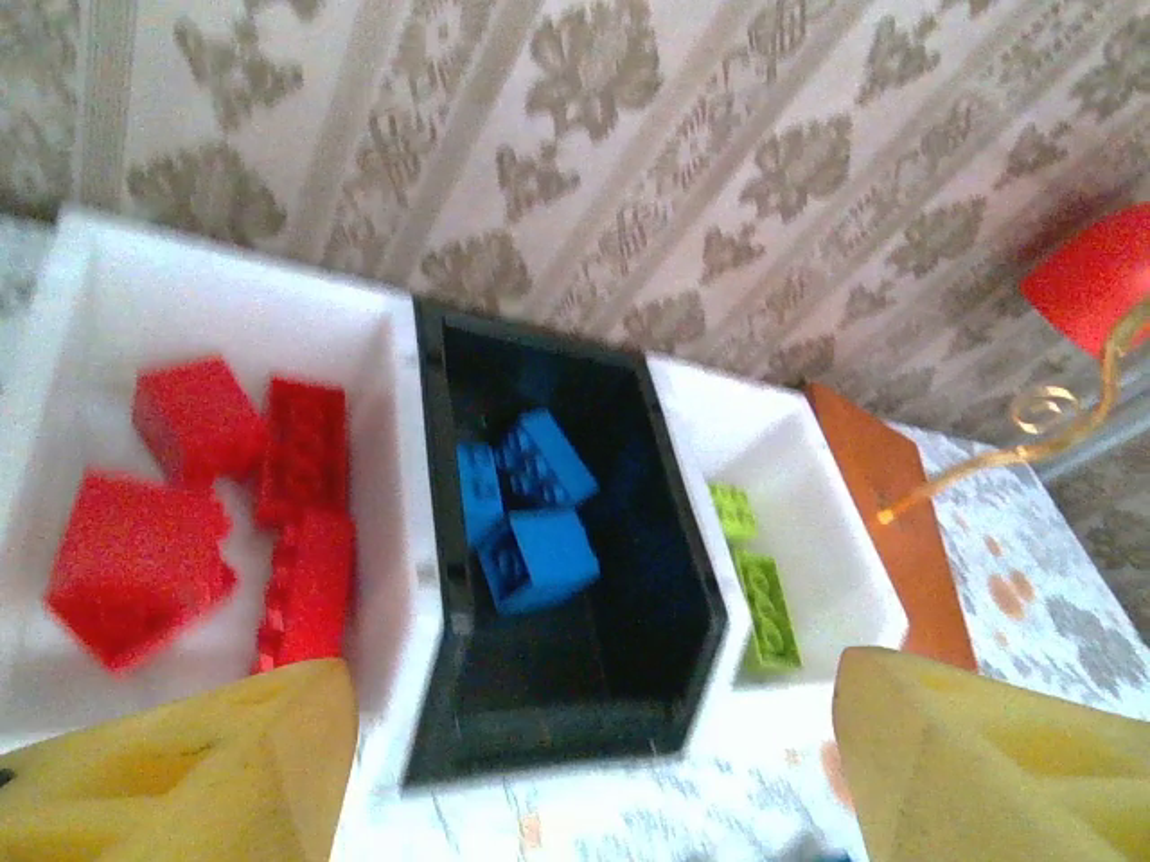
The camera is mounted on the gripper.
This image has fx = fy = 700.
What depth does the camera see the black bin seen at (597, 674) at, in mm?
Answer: The black bin seen at (597, 674) sits about 323 mm away.
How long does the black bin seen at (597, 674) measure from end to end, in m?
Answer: 0.180 m end to end.
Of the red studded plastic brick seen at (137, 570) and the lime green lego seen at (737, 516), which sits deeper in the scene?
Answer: It would be the lime green lego.
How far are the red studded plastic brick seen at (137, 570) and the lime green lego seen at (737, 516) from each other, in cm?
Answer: roughly 30.1 cm
